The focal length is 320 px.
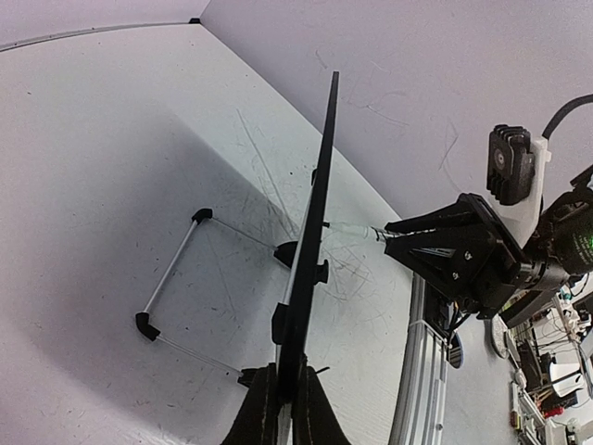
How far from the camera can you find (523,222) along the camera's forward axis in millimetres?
197

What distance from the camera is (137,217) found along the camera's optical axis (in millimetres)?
285

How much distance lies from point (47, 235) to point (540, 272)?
43.6cm

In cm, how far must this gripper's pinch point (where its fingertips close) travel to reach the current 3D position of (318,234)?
4.8

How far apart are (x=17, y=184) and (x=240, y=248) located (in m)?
0.24

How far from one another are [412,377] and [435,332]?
12.8cm

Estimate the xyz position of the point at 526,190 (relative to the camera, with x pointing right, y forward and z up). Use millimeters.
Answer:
(175, 186, 19)

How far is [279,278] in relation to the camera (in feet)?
1.19

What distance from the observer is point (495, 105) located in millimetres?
513

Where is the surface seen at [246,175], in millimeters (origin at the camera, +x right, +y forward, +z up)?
(-57, 426, 56)

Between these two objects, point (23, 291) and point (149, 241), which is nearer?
point (23, 291)

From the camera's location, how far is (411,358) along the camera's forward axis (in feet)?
1.40

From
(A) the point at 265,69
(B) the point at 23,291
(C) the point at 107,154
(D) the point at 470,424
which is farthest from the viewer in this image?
(A) the point at 265,69

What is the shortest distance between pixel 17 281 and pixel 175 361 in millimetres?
147

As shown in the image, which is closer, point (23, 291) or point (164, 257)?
point (23, 291)

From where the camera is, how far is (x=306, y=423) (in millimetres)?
64

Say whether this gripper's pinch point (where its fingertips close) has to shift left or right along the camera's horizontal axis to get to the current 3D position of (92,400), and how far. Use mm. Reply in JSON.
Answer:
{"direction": "left", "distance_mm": 144}

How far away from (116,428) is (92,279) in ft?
0.40

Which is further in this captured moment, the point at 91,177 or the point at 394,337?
the point at 394,337

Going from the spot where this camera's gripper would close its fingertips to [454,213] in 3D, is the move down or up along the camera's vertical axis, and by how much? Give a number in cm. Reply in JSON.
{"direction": "up", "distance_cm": 5.4}

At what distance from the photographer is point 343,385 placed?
12.90 inches

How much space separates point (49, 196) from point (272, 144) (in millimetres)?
357

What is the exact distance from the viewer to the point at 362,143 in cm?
66.2

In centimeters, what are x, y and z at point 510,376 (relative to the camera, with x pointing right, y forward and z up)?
(63.2, 66.6, -45.7)

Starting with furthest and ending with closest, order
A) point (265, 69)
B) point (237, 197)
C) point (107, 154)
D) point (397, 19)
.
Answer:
point (265, 69)
point (397, 19)
point (237, 197)
point (107, 154)

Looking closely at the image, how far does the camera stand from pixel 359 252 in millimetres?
498

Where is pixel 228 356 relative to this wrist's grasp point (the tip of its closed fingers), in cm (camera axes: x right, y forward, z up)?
(-5.5, 17.3, -7.6)
